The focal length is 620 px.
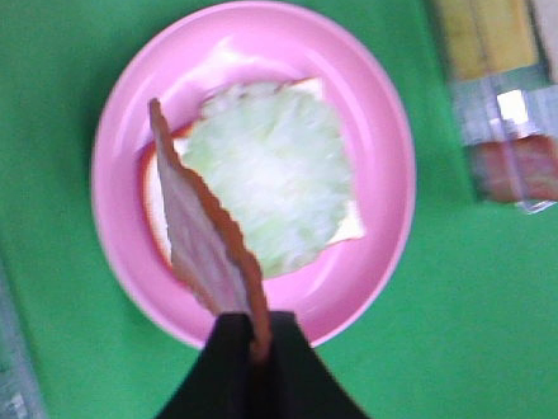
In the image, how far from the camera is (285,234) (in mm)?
378

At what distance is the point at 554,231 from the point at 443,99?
0.485 feet

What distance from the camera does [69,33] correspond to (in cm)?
35.1

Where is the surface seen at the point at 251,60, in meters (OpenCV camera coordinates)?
(-0.017, -0.093, 0.388)

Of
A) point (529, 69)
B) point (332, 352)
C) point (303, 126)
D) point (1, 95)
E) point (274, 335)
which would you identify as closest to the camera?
point (274, 335)

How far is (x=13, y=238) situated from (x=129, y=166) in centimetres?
7.3

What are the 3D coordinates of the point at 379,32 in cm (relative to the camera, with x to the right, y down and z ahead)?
(7.1, -12.5, 44.5)

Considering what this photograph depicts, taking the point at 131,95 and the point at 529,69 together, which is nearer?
the point at 131,95

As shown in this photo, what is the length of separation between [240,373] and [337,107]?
339 mm

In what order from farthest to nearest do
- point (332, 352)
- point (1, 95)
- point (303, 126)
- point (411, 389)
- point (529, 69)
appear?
1. point (529, 69)
2. point (411, 389)
3. point (332, 352)
4. point (303, 126)
5. point (1, 95)

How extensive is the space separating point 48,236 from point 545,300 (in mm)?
381

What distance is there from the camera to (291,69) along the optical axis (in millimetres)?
399

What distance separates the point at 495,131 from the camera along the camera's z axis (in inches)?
17.17

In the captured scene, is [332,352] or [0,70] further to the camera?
[332,352]

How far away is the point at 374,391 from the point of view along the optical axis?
0.438 meters

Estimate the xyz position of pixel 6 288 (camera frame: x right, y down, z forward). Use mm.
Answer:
(-147, 43, 334)

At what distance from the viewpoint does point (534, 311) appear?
50.6 centimetres

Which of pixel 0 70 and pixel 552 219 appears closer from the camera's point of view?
pixel 0 70

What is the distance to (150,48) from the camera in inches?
13.35

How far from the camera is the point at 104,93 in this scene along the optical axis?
35.9 cm

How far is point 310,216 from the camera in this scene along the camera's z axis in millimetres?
385

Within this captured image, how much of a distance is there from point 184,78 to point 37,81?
8.3 centimetres

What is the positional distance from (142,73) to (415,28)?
0.215 metres
